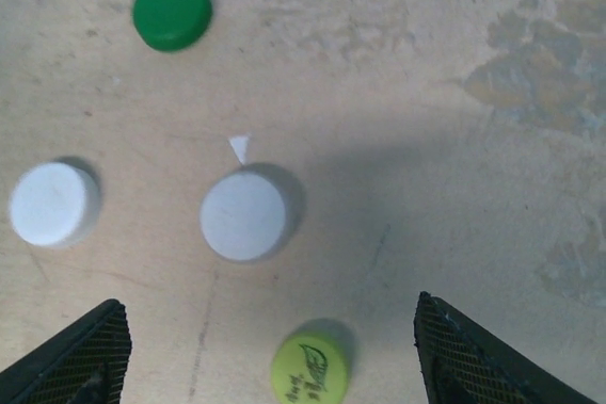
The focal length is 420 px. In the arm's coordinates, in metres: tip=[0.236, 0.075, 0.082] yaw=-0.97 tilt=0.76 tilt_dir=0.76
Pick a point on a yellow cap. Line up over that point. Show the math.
Yellow cap: pixel (309, 376)
Going straight down, the gripper lands at: (301, 307)
Error right in the picture ≈ 0.004 m
Error up in the picture ≈ -0.024 m
Picture right, in the arm's axes = (cos(yaw), sin(yaw)) = (cos(-0.97), sin(-0.97)) = (0.565, -0.825)
Picture up, in the arm's axes = (-sin(yaw), cos(yaw)) = (0.825, 0.565)
Move = error right × picture right + error up × picture up = 0.004 × (0.565, -0.825) + (-0.024) × (0.825, 0.565) = (-0.018, -0.017) m
New position = tip + move = (0.236, 0.075) + (-0.018, -0.017) = (0.218, 0.058) m
Distance to move = √((-0.018)² + (-0.017)²) = 0.025 m
Lined up before moving (within 0.02 m)? 0.025 ≥ 0.02, so no
